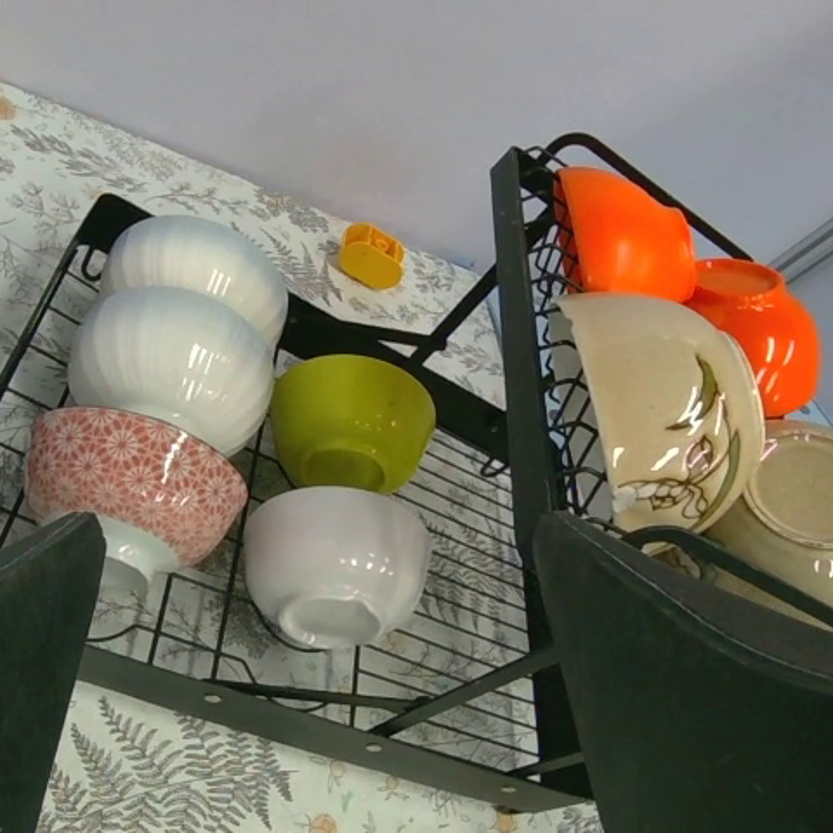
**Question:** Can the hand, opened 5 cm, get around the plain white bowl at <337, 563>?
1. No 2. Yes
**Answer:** 1. No

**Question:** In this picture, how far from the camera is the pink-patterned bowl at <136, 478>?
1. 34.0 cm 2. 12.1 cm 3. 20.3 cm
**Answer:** 1. 34.0 cm

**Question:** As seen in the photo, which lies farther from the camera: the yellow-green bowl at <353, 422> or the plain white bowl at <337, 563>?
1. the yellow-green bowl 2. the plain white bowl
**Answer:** 1. the yellow-green bowl

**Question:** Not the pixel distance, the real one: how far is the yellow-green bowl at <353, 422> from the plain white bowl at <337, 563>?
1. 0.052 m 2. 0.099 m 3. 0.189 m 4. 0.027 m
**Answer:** 2. 0.099 m

